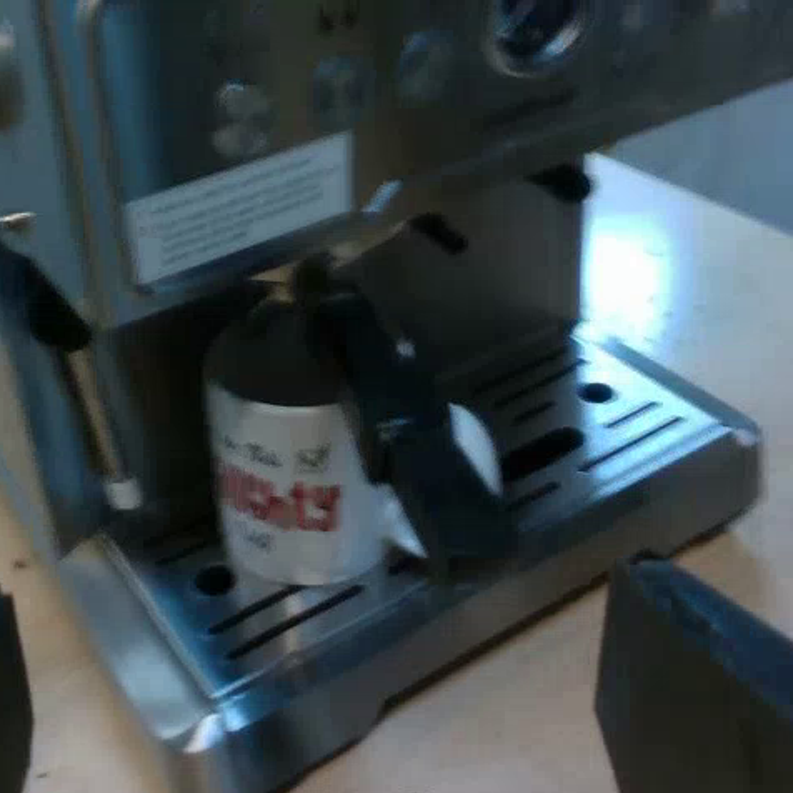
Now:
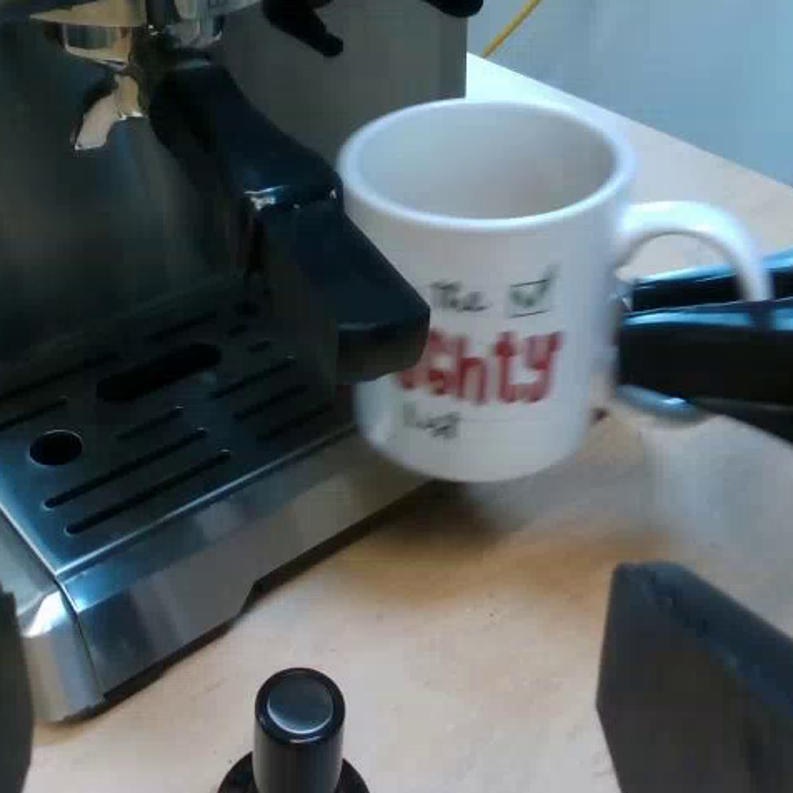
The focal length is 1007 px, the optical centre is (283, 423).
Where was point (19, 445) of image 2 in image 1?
[186, 576]
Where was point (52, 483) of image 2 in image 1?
[214, 612]
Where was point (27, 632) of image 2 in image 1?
[188, 748]
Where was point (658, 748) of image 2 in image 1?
on the gripper
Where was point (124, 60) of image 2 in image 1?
[285, 281]
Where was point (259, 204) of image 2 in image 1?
[387, 434]
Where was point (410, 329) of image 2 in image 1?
[505, 550]
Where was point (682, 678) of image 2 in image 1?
on the gripper
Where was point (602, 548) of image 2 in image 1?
hidden
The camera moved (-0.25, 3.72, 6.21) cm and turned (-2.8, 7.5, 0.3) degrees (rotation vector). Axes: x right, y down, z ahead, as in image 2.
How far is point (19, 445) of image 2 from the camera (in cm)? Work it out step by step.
Same point in image 1: (186, 576)
Lens distortion: small
With the camera's turn undone = (186, 576) rotated by (2.8, -7.5, -0.3) degrees = (52, 530)
Shift in y = 530 - 445 = 85 px
Pixels from centre = 530 - 423 = 107 px
Depth = (focal length * move down - pixels from centre * move ahead) / shift = (1007 * 3.72 - 107 * 6.21) / 85 = (3746.04 - 664.47) / 85 = 3081.57 / 85 = 36.3 cm
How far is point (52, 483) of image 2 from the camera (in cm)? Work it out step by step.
Same point in image 1: (214, 612)
Lens distortion: small
With the camera's turn undone = (214, 612) rotated by (2.8, -7.5, -0.3) degrees = (82, 565)
Shift in y = 565 - 483 = 82 px
Pixels from centre = 565 - 423 = 142 px
Depth = (focal length * move down - pixels from centre * move ahead) / shift = (1007 * 3.72 - 142 * 6.21) / 82 = (3746.04 - 881.82) / 82 = 2864.22 / 82 = 34.9 cm
